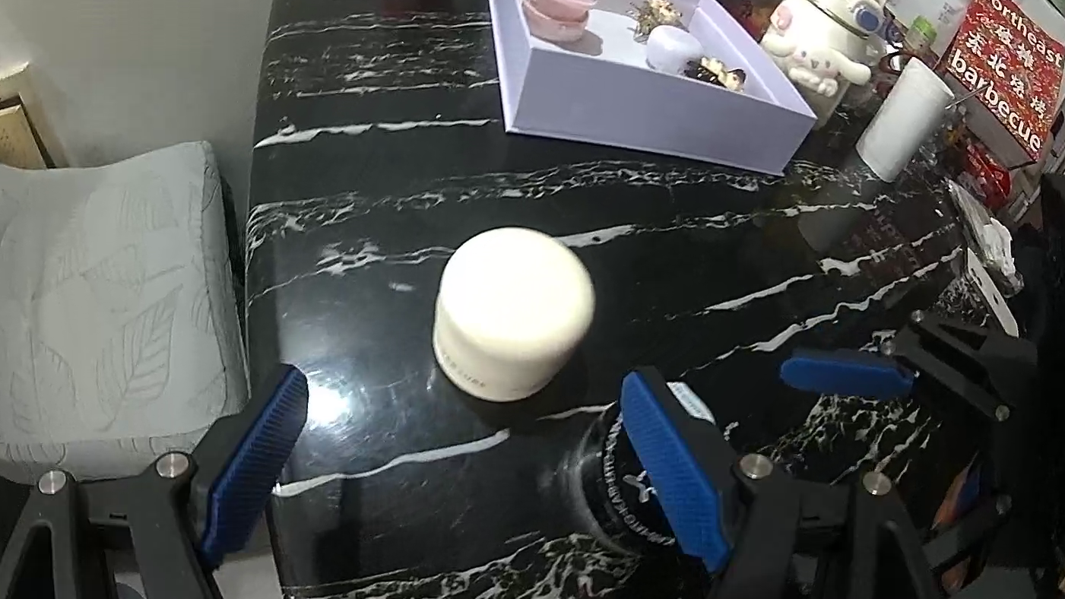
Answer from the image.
[request] Someone ordered these by distance from the lens, farthest first: the white cartoon kettle, then the cream round jar. Is that correct or wrong?
[reply] correct
[request] The gripper is over the cream round jar and must go to the white cartoon kettle. Which way across the image should it move, right or left?
[reply] right
[request] To stop the cream round jar from being pushed sideways into the white cartoon kettle, which side of the cream round jar should a stopper go on, left or right, as the camera sees it?
[reply] right
[request] Towing the cream round jar and the white cartoon kettle away from the lens together, is the cream round jar the trailing one?
[reply] yes
